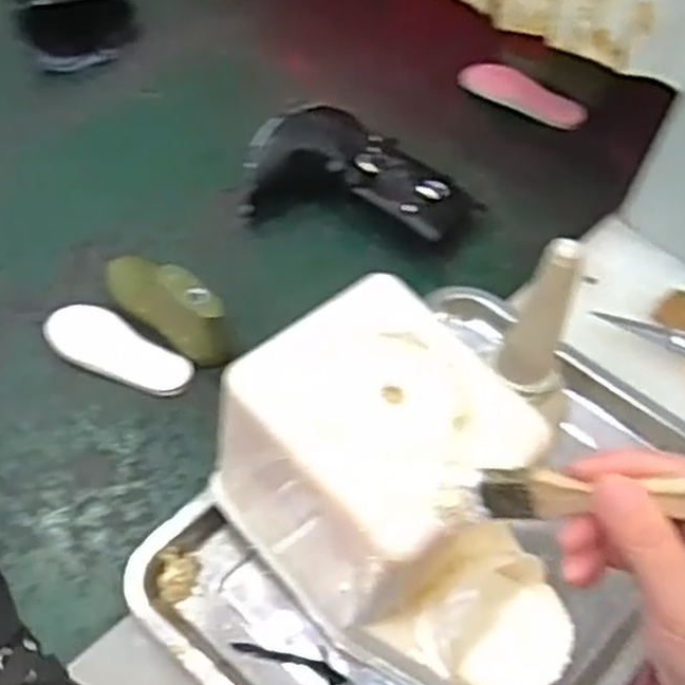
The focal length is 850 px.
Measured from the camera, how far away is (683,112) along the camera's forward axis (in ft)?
2.460

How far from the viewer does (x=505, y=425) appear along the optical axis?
1.572 feet

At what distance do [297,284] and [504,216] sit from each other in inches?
9.02

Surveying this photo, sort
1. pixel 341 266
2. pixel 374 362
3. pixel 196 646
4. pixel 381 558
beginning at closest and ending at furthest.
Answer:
pixel 381 558 → pixel 374 362 → pixel 196 646 → pixel 341 266

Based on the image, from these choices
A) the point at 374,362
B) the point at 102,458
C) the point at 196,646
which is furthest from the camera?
the point at 102,458

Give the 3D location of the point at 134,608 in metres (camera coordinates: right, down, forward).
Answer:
(-0.139, 0.177, 0.541)

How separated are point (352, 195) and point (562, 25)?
0.745 feet

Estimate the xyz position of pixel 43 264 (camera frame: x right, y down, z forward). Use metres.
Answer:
(-0.279, -0.071, 0.786)

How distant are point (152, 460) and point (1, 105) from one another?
452 millimetres

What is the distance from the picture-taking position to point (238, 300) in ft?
2.550

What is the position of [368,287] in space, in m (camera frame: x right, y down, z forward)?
(0.014, -0.031, 0.514)

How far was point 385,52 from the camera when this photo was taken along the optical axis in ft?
3.299

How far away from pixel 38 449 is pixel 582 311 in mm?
472

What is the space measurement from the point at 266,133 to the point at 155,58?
0.829ft

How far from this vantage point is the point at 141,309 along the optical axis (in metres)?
0.737

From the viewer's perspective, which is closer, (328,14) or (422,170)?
(422,170)

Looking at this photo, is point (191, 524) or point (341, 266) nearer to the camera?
point (191, 524)

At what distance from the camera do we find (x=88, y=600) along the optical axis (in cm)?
60.8

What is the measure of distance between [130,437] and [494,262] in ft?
1.256

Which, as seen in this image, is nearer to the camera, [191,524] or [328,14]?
[191,524]

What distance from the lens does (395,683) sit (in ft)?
1.767

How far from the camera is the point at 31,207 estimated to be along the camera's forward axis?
82.4 cm

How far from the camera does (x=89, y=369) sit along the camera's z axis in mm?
726
